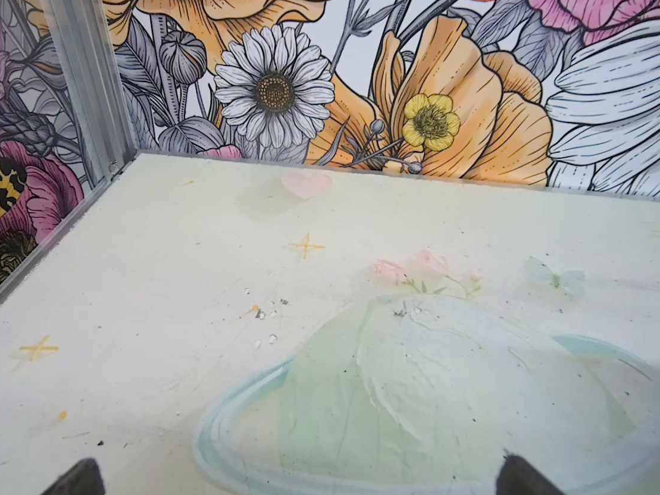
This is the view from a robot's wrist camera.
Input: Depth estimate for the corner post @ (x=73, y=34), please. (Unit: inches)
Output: about 15.0 inches
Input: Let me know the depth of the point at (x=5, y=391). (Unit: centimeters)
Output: about 21.4 centimeters
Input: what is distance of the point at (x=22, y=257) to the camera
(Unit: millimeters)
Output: about 355 millimeters
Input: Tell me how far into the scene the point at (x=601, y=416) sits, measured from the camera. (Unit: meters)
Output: about 0.234 meters
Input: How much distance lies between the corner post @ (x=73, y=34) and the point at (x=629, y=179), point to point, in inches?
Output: about 23.1 inches
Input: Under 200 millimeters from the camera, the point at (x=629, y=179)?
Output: nope
